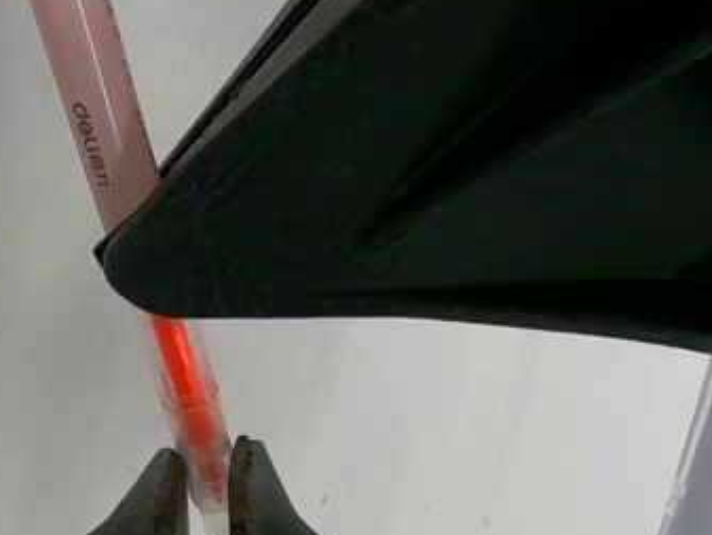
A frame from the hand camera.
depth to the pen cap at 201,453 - 13 centimeters.
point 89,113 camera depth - 11 centimeters.
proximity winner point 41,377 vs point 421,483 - Point 41,377.
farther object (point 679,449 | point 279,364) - Point 679,449.
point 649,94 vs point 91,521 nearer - Point 649,94.
